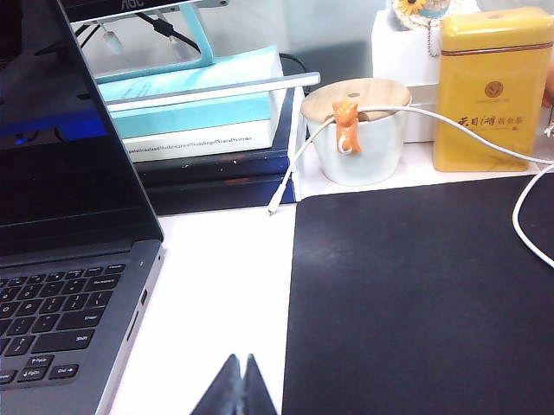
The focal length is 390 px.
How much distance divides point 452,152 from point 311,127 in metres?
0.14

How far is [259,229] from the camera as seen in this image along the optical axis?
0.36 metres

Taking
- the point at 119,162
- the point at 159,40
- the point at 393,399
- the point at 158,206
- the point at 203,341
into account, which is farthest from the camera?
the point at 159,40

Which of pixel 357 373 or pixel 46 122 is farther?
pixel 46 122

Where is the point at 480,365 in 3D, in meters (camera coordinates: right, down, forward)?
(0.112, 0.089, 0.222)

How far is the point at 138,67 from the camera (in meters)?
0.54

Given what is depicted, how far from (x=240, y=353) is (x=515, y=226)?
0.754 ft

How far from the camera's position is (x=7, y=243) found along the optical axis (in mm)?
353

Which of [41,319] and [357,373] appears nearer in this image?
[357,373]

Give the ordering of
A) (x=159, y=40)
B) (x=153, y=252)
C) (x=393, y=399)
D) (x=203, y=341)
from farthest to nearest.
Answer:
(x=159, y=40)
(x=153, y=252)
(x=203, y=341)
(x=393, y=399)

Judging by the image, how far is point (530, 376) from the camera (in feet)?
0.69

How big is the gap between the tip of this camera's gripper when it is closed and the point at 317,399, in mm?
147

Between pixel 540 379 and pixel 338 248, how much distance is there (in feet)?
0.51

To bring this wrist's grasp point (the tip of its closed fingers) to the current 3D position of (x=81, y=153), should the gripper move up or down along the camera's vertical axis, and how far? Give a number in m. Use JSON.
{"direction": "up", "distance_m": 0.076}

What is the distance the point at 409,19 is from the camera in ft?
1.25

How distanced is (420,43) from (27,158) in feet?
1.18

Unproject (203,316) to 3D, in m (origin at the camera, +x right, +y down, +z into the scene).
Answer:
(-0.057, 0.080, 0.287)

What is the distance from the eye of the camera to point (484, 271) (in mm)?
277

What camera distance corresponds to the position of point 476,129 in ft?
1.19

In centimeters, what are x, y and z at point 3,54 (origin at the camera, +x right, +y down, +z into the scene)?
(-17.9, -9.8, 25.2)

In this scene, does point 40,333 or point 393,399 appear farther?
point 40,333

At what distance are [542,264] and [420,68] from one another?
0.22 m

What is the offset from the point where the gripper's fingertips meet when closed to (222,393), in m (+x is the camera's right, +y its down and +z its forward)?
(-0.003, 0.002, -0.014)

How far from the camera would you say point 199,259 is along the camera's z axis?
1.120ft

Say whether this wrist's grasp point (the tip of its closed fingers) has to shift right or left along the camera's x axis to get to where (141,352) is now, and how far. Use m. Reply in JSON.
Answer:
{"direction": "left", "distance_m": 0.087}

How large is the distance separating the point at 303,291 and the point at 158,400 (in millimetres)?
117

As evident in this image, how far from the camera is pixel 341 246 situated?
32.3 centimetres
